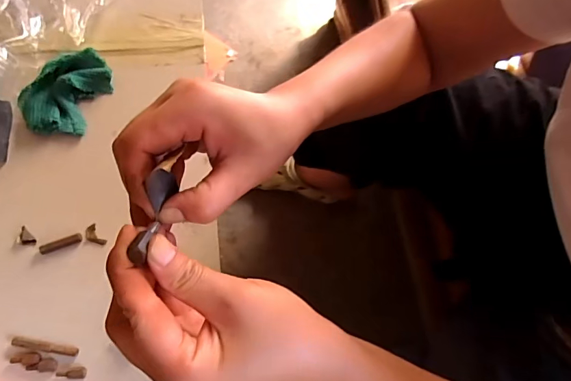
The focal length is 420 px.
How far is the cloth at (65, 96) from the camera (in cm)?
52.1
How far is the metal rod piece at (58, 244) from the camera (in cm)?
47.2
